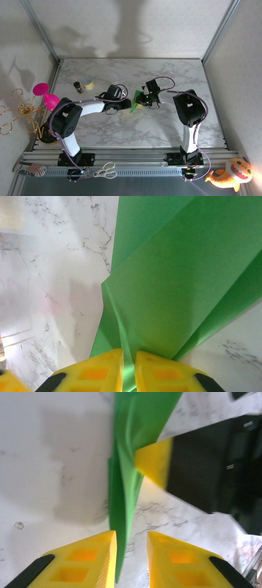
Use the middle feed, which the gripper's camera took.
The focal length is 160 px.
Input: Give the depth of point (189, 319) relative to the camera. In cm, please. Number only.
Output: 7
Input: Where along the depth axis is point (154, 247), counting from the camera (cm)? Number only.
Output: 7
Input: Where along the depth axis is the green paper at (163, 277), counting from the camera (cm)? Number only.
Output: 7
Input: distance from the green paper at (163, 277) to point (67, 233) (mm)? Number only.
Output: 86
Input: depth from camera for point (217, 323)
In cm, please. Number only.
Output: 6
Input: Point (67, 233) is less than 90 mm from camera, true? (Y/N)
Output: N
